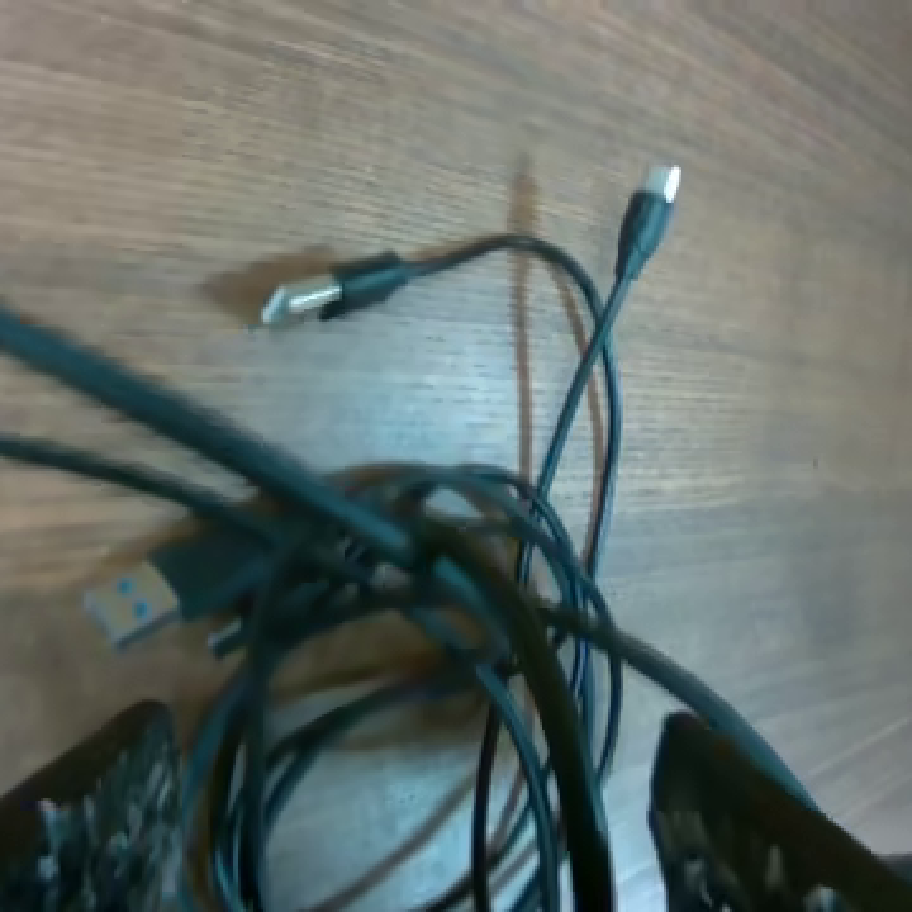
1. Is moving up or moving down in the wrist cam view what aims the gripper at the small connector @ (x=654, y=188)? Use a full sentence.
For the jaws to point directly at the small connector @ (x=654, y=188), the camera frame direction is up.
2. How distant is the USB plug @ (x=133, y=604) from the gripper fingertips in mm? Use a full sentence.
The Euclidean distance from the gripper fingertips to the USB plug @ (x=133, y=604) is 80 mm.
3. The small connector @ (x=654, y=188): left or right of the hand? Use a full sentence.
The lateral correction needed for the small connector @ (x=654, y=188) is to the right.
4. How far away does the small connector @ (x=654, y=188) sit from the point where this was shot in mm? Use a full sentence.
The estimated depth of the small connector @ (x=654, y=188) from the camera is 241 mm.
